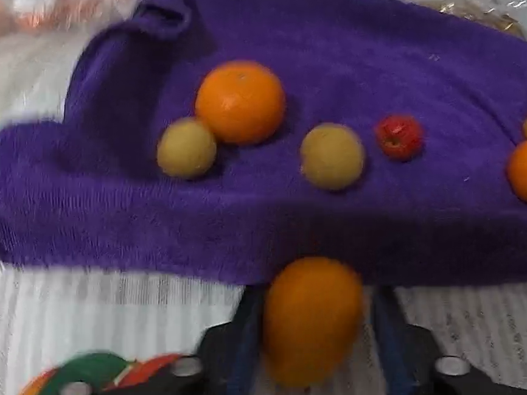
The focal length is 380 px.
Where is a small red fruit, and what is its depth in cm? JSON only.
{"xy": [400, 134], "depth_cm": 17.1}
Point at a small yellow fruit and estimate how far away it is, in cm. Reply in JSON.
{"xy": [187, 148], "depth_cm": 13.8}
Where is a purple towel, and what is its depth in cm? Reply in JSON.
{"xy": [78, 188], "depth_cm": 9.8}
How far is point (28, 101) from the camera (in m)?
0.164
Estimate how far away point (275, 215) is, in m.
0.111
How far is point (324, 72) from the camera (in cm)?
22.0
